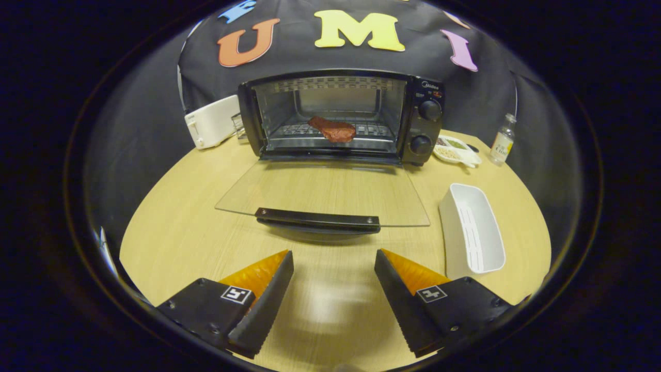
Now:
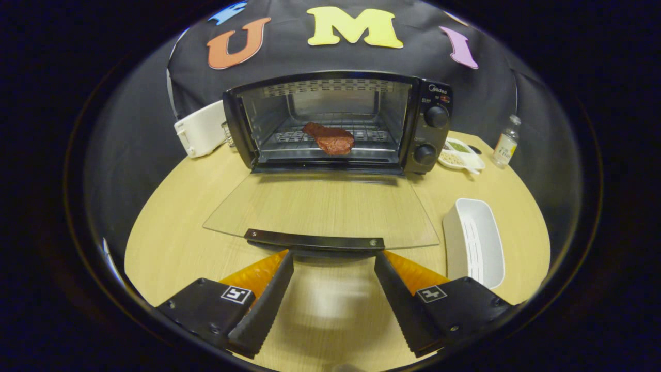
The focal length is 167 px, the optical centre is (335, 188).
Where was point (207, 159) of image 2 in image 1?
[215, 151]
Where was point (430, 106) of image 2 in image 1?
[423, 100]
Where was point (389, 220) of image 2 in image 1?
[386, 203]
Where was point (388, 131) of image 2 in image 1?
[387, 126]
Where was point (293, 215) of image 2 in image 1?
[296, 196]
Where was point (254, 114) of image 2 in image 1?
[265, 107]
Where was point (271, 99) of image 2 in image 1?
[280, 94]
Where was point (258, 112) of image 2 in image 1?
[269, 105]
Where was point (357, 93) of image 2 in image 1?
[359, 91]
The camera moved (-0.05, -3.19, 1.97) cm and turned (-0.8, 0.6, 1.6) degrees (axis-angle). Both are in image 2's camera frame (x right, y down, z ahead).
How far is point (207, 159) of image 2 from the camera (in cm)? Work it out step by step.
Same point in image 1: (215, 151)
Lens distortion: too large to triangulate
Depth ≈ 38.5 cm
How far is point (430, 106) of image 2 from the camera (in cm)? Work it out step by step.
Same point in image 1: (423, 100)
Lens distortion: too large to triangulate
Depth ≈ 17.3 cm
